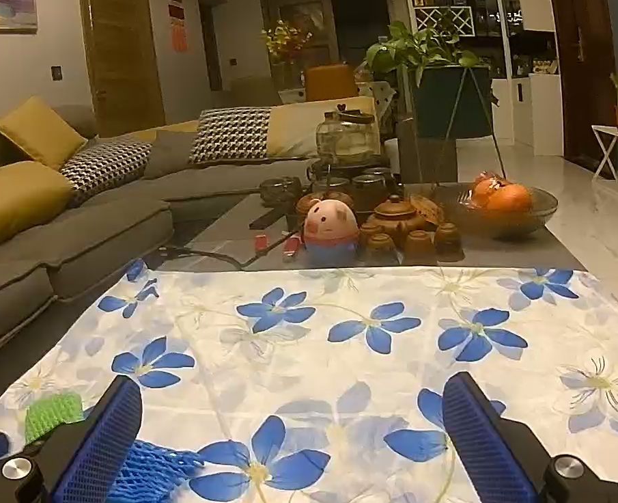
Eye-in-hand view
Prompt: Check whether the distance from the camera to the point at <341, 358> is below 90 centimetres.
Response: yes

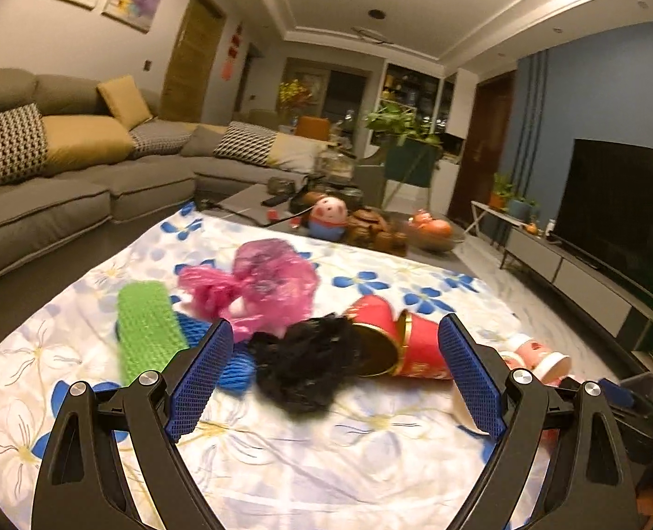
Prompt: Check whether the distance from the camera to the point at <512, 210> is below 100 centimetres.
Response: no

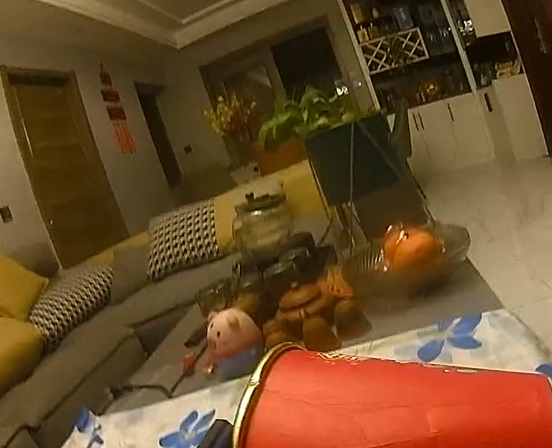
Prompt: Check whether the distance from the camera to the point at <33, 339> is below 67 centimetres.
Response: no

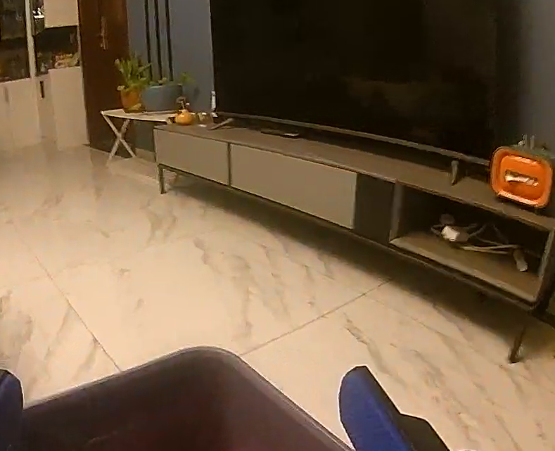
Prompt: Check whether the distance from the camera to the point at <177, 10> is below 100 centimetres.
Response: no

